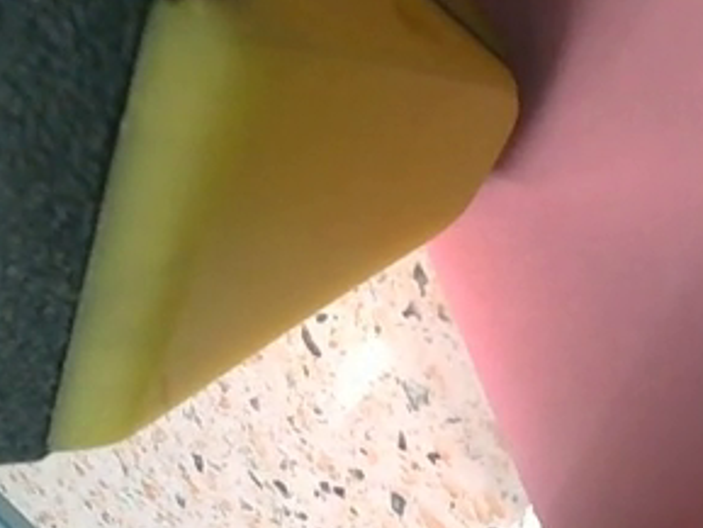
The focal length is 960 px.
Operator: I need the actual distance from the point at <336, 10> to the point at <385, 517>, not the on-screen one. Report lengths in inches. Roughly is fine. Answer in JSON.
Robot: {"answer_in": 3}
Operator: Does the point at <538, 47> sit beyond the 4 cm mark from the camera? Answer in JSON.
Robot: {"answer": true}
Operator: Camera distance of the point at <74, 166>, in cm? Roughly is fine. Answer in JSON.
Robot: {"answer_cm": 5}
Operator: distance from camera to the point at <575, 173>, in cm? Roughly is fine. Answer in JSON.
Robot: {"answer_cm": 8}
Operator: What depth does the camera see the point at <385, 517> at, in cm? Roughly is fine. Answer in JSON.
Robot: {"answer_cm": 12}
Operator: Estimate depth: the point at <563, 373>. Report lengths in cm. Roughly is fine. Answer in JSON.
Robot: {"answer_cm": 9}
